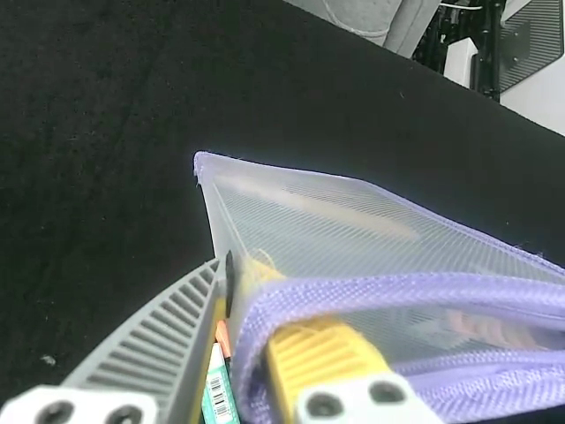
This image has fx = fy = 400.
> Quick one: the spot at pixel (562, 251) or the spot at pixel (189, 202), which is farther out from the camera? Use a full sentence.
Between the spot at pixel (189, 202) and the spot at pixel (562, 251), the greater distance from the camera belongs to the spot at pixel (562, 251).
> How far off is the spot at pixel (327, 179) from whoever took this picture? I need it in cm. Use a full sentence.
The camera depth at the spot at pixel (327, 179) is 30.5 centimeters.
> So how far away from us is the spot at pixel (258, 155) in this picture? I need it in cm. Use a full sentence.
Measured from the camera, the spot at pixel (258, 155) is 30.4 centimeters away.
